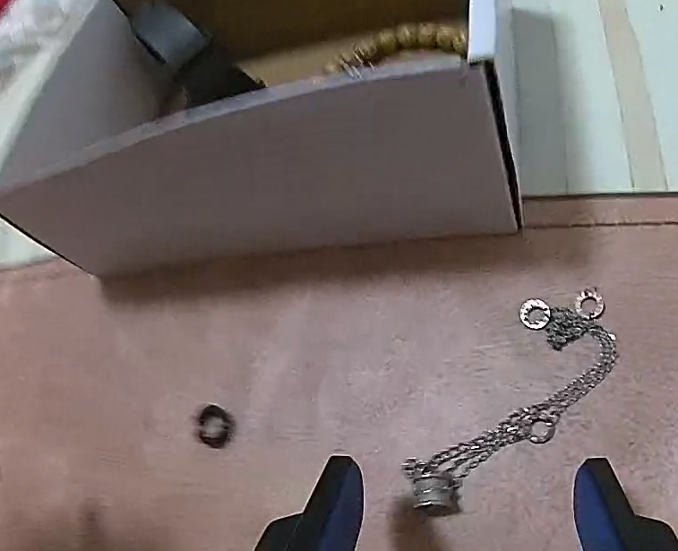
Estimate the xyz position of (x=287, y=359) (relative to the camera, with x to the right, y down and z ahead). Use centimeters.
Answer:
(-1.6, 2.6, 17.1)

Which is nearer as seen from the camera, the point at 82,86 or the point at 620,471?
the point at 620,471

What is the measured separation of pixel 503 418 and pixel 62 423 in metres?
0.173

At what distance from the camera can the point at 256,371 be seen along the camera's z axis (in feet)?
0.570

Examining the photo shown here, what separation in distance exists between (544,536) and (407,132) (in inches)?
4.11

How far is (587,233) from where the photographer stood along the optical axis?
15.1cm

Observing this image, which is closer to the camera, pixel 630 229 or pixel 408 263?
pixel 630 229

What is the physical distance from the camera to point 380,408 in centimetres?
15.2

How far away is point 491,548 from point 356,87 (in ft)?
0.376

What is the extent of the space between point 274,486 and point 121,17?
0.216m

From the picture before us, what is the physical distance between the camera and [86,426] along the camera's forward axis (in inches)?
7.68

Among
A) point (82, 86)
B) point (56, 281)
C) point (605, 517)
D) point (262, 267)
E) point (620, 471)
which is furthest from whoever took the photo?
point (56, 281)

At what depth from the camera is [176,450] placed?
6.82 inches

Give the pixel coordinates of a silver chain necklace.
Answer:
(524,411)

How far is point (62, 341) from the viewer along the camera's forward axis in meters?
0.221

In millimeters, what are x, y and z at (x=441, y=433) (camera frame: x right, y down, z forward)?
(27, 42, 142)

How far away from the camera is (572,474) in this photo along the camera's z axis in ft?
0.405

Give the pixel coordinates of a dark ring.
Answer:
[214,426]

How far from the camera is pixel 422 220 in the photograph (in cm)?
16.0
